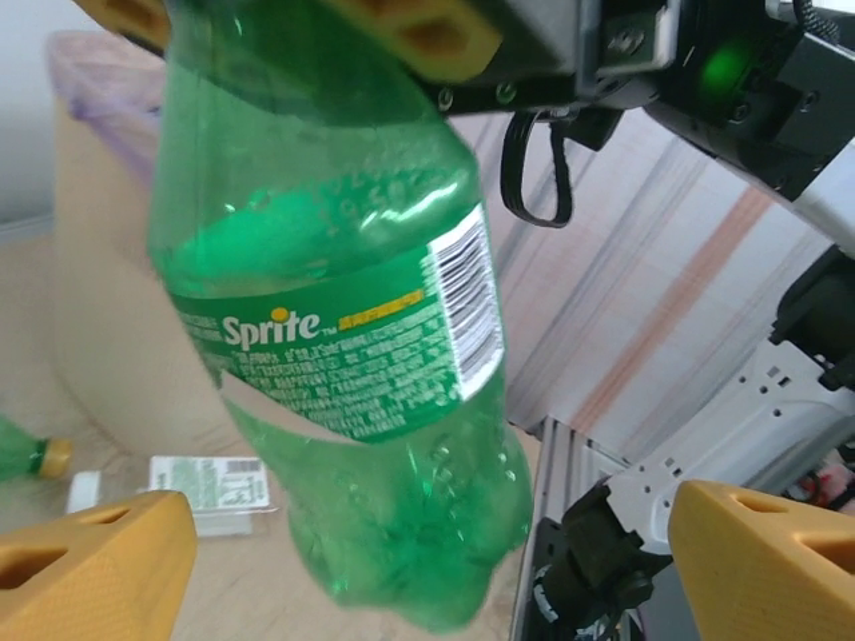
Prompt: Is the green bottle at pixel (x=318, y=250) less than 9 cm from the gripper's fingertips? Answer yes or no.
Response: yes

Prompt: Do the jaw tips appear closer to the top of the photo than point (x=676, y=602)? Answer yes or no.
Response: yes

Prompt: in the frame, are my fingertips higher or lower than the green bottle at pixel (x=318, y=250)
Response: lower

